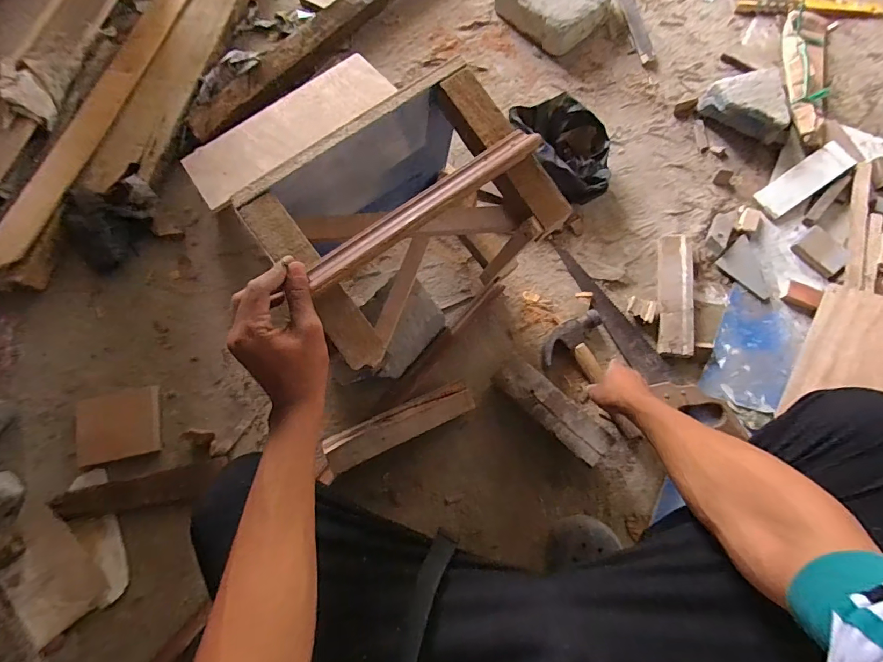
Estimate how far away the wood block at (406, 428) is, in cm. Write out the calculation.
Endpoints: (319, 464), (468, 389)
Real size ≈ 26.0 cm
Size in pixels = sqrt((468 - 319)^2 + (464 - 389)^2) = 167 px
Focal length ≈ 420 px
Depth = focal length * real size / size in pixels = 420 * 26.0 / 167 = 65.4 cm
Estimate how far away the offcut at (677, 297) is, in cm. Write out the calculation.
Endpoints: (676, 235), (675, 357)
Real size ≈ 21.3 cm
Size in pixels = sqrt((676 - 675)^2 + (357 - 235)^2) = 122 px
Depth = focal length * real size / size in pixels = 420 * 21.3 / 122 = 73.3 cm
